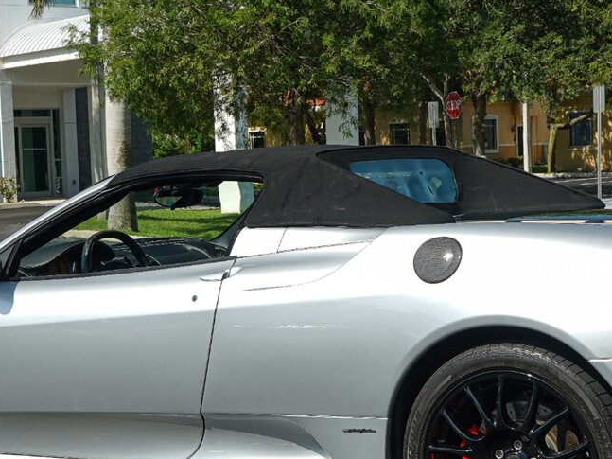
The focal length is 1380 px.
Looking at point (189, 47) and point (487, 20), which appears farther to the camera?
point (487, 20)

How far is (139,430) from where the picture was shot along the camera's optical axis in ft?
16.5

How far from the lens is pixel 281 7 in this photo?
2267 centimetres

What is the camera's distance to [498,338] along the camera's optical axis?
14.3 feet

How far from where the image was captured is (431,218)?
15.4 ft

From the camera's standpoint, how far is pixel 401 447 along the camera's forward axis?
4.53 m

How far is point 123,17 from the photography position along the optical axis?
23.8 metres

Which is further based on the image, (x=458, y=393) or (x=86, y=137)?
(x=86, y=137)

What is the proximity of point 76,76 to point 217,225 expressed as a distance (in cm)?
4144

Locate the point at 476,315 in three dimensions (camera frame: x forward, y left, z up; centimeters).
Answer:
(429, -53, -27)

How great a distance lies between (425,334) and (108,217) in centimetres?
1786

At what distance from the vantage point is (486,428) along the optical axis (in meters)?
4.32

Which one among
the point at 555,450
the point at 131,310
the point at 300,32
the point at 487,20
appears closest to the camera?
the point at 555,450

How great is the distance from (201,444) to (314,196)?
0.97 meters

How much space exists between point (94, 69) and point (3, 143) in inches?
806

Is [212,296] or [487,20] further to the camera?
[487,20]

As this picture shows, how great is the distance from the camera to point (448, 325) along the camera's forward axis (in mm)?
4335

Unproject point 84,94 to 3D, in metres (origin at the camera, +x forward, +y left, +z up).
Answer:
(50.32, 7.98, 4.87)

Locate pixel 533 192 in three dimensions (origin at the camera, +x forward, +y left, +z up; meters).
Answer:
(5.61, -0.93, 0.15)

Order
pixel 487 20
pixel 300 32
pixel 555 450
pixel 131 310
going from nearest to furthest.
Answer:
pixel 555 450
pixel 131 310
pixel 300 32
pixel 487 20

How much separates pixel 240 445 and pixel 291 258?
68cm

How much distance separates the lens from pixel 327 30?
76.9 ft

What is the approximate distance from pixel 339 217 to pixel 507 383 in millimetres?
889
